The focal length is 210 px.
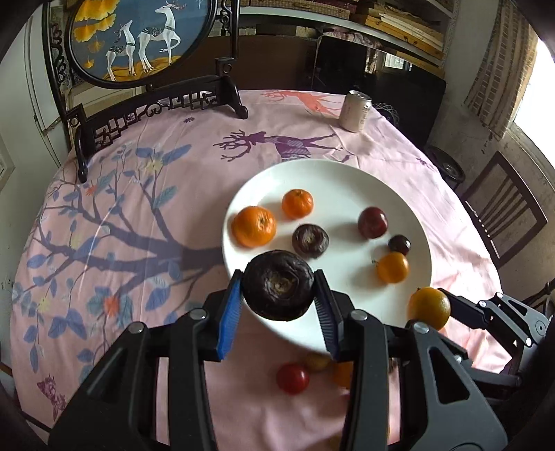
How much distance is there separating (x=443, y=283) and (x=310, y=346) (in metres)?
0.226

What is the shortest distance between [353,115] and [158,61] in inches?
16.98

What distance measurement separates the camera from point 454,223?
294 mm

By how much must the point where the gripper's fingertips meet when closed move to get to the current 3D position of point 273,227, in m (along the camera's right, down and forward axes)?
(-0.004, -0.027, 0.092)

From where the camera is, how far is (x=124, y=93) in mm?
776

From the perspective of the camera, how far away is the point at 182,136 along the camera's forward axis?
1.197 ft

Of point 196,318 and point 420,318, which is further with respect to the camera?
point 420,318

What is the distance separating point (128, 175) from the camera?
0.293 metres

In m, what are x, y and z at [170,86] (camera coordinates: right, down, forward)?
(-0.220, -0.276, 0.336)

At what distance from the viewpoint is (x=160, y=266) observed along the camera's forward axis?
0.695ft

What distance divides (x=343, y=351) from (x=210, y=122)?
45.3 centimetres

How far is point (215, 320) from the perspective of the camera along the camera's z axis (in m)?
0.077

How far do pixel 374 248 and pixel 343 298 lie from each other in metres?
0.183

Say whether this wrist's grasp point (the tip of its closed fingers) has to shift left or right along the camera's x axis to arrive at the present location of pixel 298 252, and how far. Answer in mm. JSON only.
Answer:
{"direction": "right", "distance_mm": 23}

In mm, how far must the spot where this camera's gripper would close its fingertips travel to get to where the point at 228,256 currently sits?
80

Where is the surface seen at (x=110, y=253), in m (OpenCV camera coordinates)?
(-0.214, 0.043, 0.211)

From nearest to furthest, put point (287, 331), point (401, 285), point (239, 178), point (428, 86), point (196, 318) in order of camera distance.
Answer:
point (196, 318)
point (287, 331)
point (401, 285)
point (239, 178)
point (428, 86)

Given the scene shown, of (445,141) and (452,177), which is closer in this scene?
(452,177)

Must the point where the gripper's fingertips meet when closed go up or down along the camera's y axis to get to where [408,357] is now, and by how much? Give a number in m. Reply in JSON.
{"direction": "down", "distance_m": 0.017}

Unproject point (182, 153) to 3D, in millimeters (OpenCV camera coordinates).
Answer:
(-161, -113, 328)

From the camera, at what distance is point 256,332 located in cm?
18.6

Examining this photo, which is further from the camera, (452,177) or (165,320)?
(452,177)

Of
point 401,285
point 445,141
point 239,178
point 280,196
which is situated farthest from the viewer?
point 445,141

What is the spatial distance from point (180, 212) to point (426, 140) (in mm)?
1644

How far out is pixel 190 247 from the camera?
231mm

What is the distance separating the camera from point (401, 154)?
399 millimetres

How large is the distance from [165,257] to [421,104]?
1.570m
